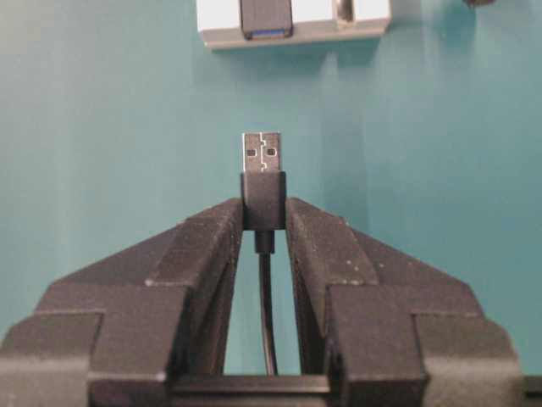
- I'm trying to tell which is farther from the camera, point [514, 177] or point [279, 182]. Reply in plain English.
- Point [514, 177] is deeper.
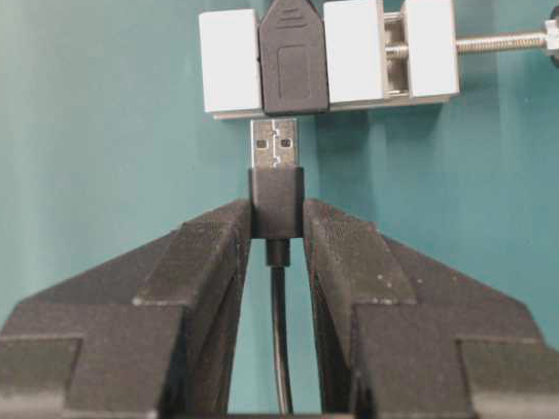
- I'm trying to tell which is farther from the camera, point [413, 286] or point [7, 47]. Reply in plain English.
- Point [7, 47] is deeper.
